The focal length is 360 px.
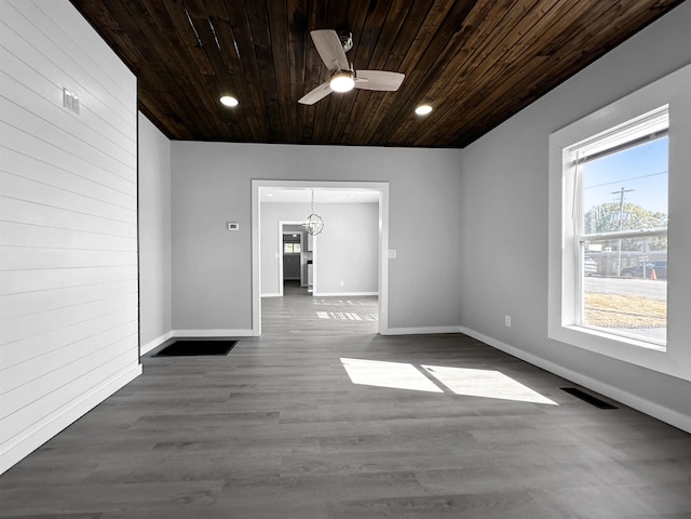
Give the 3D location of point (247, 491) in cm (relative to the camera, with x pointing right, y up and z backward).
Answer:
(-45, -107, -166)

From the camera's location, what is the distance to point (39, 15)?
202 cm

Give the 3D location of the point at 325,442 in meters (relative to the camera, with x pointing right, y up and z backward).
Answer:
(-0.12, -1.07, -2.10)

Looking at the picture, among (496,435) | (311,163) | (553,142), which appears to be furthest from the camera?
(311,163)

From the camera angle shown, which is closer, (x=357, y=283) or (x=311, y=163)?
(x=311, y=163)

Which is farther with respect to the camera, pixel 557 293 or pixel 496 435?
pixel 557 293

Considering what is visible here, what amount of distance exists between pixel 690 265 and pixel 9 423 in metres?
3.81

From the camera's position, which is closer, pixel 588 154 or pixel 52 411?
pixel 52 411

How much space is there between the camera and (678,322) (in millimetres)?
2178

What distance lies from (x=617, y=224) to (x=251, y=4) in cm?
304

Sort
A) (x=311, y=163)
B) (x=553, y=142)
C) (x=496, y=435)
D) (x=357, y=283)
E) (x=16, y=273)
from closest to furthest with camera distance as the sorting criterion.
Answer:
(x=16, y=273) < (x=496, y=435) < (x=553, y=142) < (x=311, y=163) < (x=357, y=283)

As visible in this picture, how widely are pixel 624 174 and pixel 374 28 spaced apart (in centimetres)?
215

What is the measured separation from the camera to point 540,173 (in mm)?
3514

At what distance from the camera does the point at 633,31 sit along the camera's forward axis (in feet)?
8.05

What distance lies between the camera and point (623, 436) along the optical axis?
216 centimetres

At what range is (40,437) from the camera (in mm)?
2041

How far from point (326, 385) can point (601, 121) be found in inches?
118

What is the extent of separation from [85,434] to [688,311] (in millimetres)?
3685

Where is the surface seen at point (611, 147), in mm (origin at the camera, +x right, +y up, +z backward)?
(2105, 884, -2846)

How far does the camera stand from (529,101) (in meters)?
3.57

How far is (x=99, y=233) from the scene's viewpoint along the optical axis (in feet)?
8.66

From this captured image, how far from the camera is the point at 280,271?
33.2 ft

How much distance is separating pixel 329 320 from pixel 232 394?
131 inches
